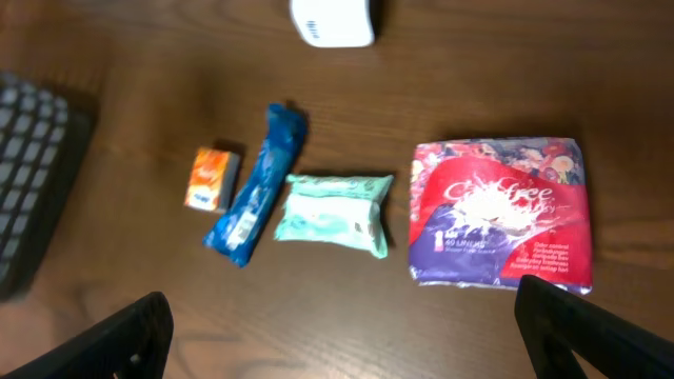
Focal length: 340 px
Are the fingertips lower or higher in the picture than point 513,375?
higher
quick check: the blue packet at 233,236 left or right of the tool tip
left
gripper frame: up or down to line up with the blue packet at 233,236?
down
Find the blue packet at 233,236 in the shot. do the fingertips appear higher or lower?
lower
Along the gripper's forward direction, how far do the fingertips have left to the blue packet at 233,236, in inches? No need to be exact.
10
